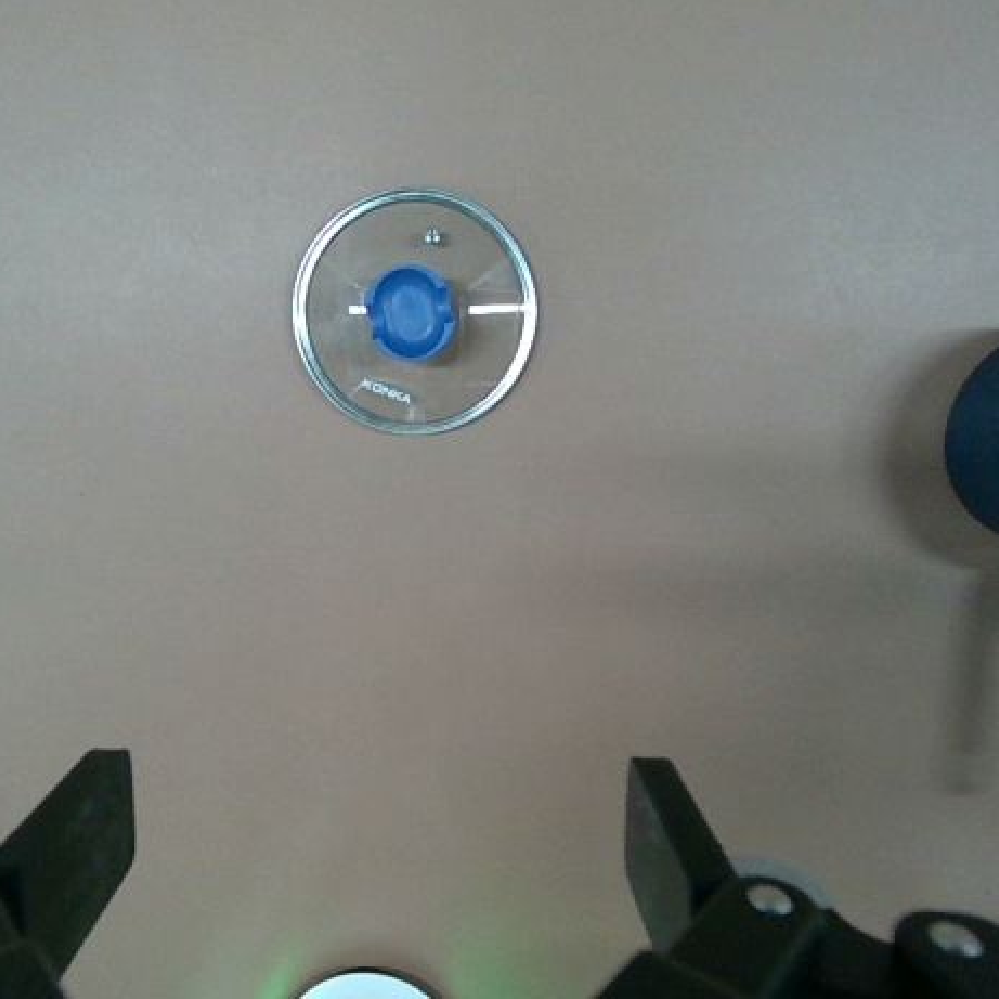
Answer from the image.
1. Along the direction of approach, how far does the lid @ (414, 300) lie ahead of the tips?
15.6 inches
